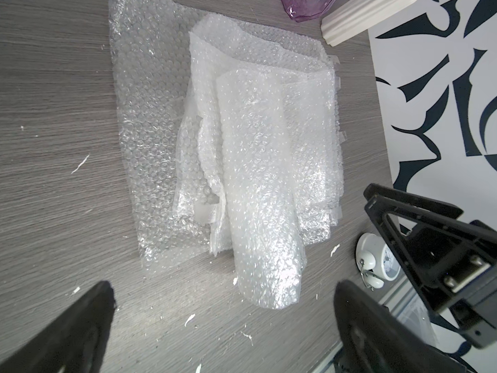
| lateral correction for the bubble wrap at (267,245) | right |
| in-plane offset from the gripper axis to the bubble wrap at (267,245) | 0.056 m right, 0.115 m down |
